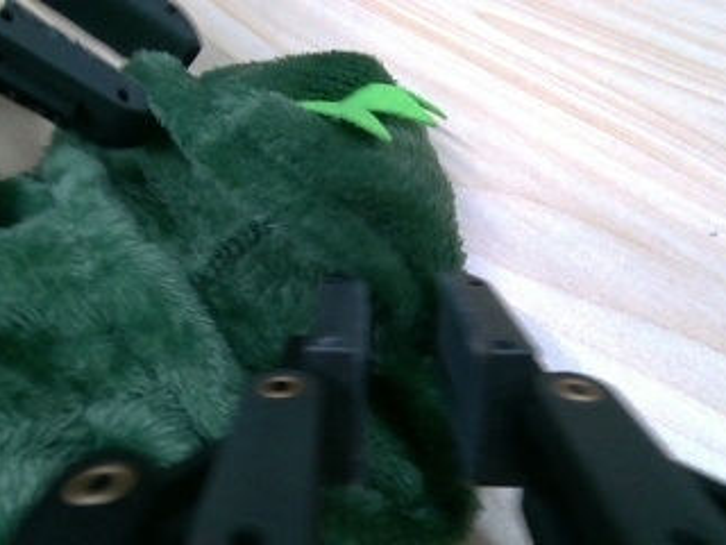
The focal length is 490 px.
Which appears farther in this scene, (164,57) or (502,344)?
(164,57)

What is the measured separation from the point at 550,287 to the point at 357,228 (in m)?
0.057

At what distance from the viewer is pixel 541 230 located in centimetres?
13.4

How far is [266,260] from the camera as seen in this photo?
0.098 meters

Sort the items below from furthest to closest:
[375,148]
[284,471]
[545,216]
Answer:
[545,216] → [375,148] → [284,471]

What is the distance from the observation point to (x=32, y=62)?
0.103 metres

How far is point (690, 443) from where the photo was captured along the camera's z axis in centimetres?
10.8

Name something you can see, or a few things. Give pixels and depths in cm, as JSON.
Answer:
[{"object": "garment", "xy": [41, 341], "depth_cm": 8.7}]

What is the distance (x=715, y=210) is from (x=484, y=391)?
0.102 m

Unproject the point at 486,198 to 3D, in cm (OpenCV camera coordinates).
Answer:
(3.5, -2.1, 14.0)

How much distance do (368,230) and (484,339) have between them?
0.035 meters

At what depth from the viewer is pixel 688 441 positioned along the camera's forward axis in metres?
0.108

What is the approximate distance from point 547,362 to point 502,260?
0.094 feet

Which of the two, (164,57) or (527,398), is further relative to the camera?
(164,57)

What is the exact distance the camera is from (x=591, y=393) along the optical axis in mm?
70

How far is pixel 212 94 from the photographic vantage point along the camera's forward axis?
4.31 inches

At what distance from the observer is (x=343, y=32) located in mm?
176

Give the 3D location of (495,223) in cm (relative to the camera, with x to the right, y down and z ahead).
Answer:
(3.6, -1.3, 13.6)
